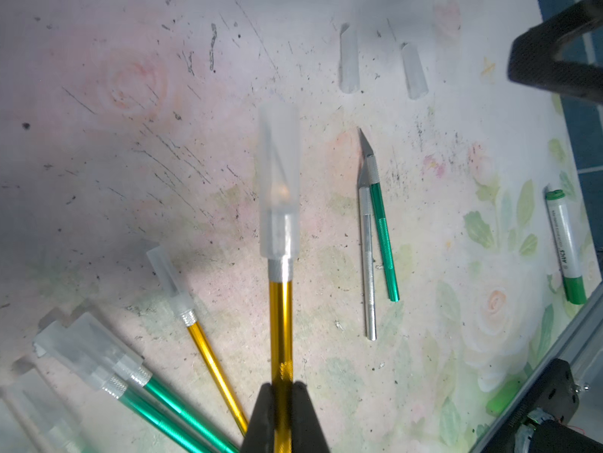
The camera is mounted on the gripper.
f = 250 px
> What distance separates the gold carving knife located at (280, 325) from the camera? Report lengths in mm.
Roughly 88mm
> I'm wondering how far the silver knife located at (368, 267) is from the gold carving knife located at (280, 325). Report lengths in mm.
Roughly 128mm
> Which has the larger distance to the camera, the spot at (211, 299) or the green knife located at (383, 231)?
The green knife located at (383, 231)
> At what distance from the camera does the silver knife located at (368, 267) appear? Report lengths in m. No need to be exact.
Roughly 0.20m
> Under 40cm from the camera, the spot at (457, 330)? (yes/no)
Yes
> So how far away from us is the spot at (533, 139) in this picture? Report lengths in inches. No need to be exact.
Roughly 12in
